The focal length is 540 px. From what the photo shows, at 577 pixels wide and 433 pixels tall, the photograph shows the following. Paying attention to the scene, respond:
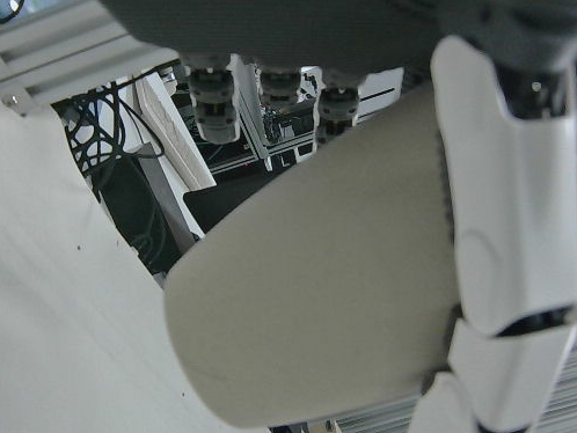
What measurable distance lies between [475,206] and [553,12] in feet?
0.09

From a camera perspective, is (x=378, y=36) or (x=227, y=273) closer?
(x=378, y=36)

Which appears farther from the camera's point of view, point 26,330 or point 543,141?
point 26,330

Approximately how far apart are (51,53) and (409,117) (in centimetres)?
37.0

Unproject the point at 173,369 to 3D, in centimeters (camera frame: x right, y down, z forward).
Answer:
(-13.0, 17.2, 60.5)

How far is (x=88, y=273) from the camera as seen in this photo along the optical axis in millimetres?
484

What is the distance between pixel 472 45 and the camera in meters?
0.07

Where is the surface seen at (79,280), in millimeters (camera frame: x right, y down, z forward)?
(-182, 56, 466)

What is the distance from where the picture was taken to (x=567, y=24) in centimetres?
6.5

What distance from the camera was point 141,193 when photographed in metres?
0.69

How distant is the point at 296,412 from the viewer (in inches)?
4.83

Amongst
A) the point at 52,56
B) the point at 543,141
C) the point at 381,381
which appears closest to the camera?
the point at 543,141

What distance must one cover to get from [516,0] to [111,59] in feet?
1.29

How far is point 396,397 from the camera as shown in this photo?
114 millimetres

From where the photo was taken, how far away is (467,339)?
0.09m

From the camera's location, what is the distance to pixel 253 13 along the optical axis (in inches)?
3.20

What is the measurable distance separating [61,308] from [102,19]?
0.23 meters

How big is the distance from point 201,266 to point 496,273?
69mm

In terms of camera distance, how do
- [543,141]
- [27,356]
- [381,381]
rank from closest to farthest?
[543,141] → [381,381] → [27,356]

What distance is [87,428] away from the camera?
0.42m

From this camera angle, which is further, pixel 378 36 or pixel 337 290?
pixel 337 290

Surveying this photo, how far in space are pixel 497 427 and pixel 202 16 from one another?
0.08m

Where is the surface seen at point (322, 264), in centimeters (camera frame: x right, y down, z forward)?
(0.7, 1.0, 11.1)
